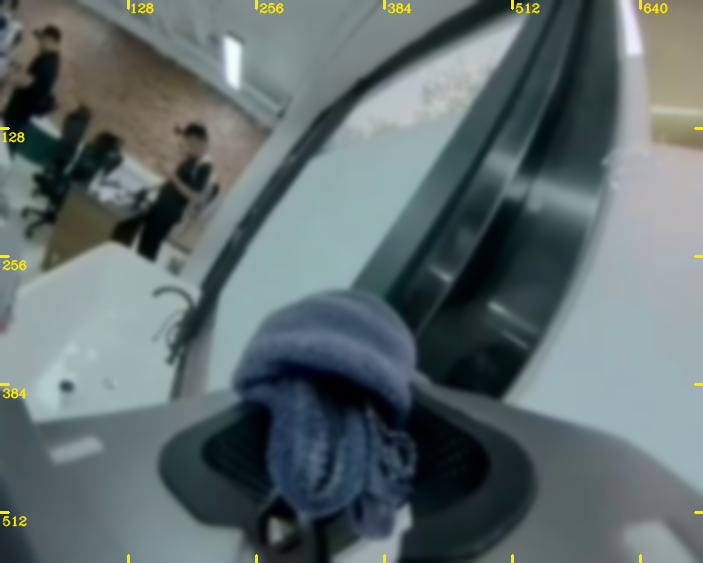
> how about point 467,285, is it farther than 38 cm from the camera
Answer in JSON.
{"value": false}
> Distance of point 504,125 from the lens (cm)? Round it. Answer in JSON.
{"value_cm": 24}
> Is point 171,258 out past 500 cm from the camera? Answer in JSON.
{"value": false}
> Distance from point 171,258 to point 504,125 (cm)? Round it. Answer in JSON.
{"value_cm": 356}
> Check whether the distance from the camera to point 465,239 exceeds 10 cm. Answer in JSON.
{"value": true}
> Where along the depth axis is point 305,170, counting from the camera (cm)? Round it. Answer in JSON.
{"value_cm": 154}
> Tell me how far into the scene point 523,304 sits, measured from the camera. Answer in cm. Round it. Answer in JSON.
{"value_cm": 18}
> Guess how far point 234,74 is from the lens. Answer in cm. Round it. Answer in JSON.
{"value_cm": 212}
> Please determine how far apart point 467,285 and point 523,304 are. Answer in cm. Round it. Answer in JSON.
{"value_cm": 5}
